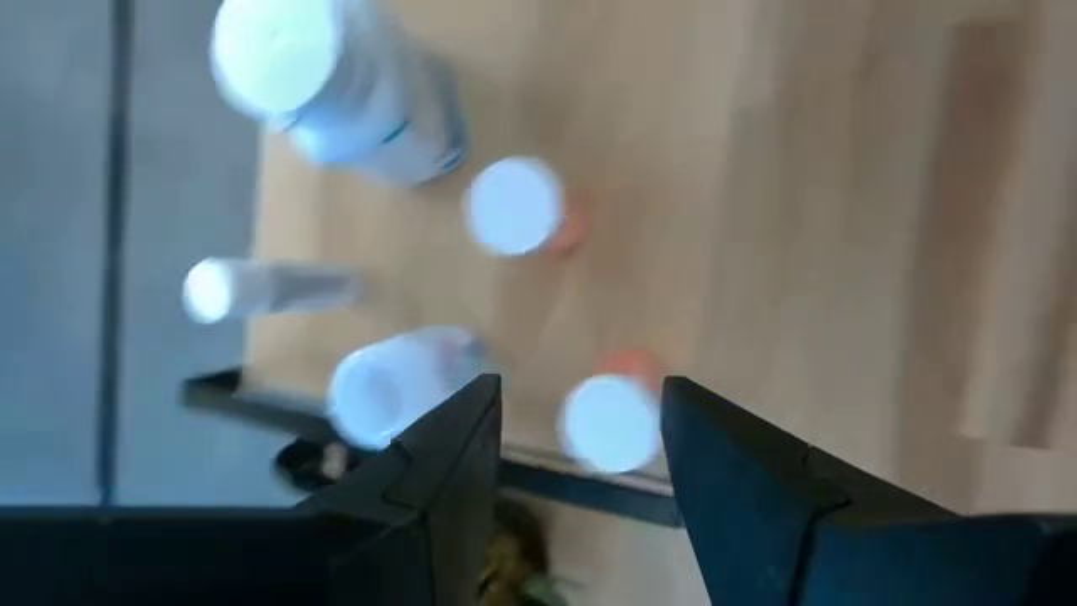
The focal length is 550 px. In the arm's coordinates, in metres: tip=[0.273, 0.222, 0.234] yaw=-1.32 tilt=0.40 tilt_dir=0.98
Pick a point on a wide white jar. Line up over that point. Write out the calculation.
Wide white jar: at (332, 81)
Going straight down, the gripper lands at: (641, 345)
Gap right in the image ~ -0.071 m
Gap up in the image ~ 0.076 m
Image right, in the arm's axes = (cos(yaw), sin(yaw)) = (cos(-1.32), sin(-1.32)) = (0.248, -0.969)
Image up, in the arm's axes = (-sin(yaw), cos(yaw)) = (0.969, 0.248)
Move = gap right * image right + gap up * image up = -0.071 * (0.248, -0.969) + 0.076 * (0.969, 0.248) = (0.056, 0.088) m
Goal = tip + move = (0.273, 0.222) + (0.056, 0.088) = (0.329, 0.310) m
Distance to move = sqrt(0.056**2 + 0.088**2) = 0.104 m
Lined up before the move (within 0.02 m)? 0.104 >= 0.02, so no
